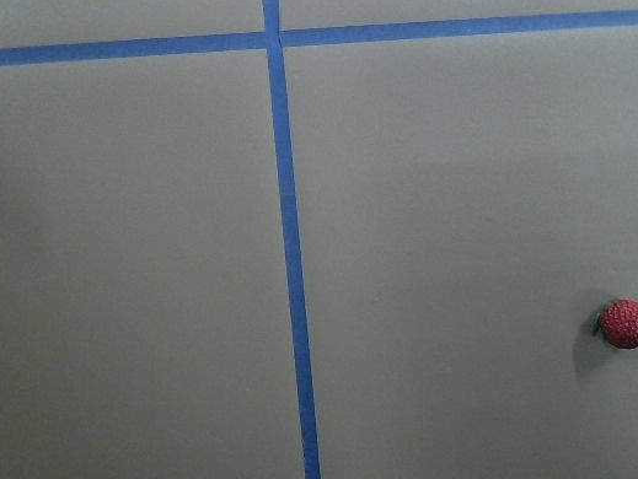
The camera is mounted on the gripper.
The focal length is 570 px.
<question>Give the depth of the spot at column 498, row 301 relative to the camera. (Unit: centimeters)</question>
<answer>Roughly 36.3 centimeters</answer>
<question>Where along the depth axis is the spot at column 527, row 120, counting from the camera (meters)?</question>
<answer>Roughly 0.359 meters</answer>
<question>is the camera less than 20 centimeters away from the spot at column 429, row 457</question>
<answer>Nope</answer>
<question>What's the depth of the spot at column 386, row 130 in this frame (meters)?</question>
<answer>Roughly 0.354 meters</answer>
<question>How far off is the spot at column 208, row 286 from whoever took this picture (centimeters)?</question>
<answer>Roughly 35.0 centimeters</answer>
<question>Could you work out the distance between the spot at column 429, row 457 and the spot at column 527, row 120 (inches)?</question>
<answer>Roughly 8.8 inches</answer>
